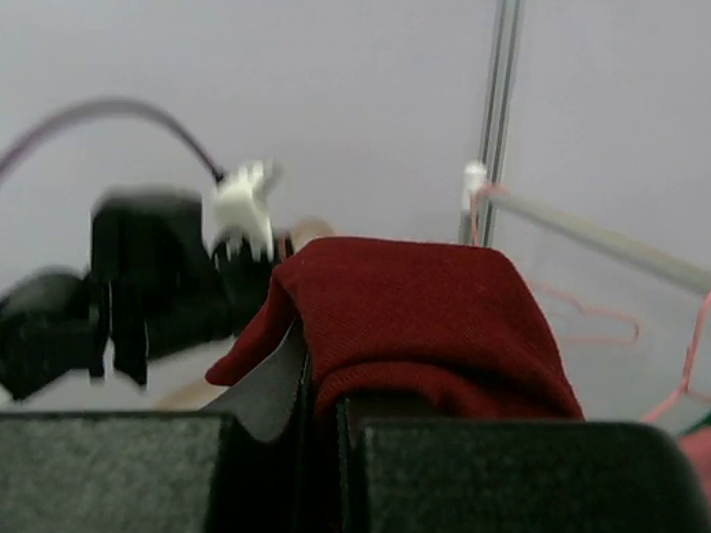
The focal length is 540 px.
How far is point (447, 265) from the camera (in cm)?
11.3
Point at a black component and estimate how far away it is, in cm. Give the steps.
Position in the image: (40, 332)
Edges: (12, 289), (53, 382)
Size in pixels = √((53 − 12)² + (382 − 289)²) = 102 px
True size ≈ 6.6 cm
Distance from the camera = focal length × true size / size in pixels = 540 × 6.6 / 102 = 34.9 cm
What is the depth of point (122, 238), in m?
0.341
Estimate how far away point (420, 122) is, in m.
0.835
